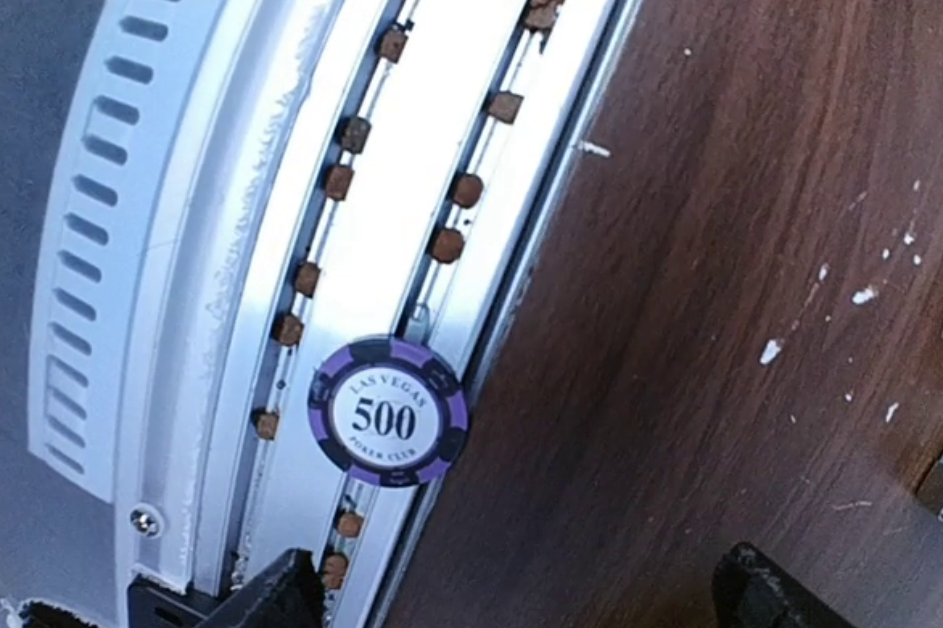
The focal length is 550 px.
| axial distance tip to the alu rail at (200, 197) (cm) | 5.6 |
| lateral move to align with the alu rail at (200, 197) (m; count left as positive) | +0.079 |
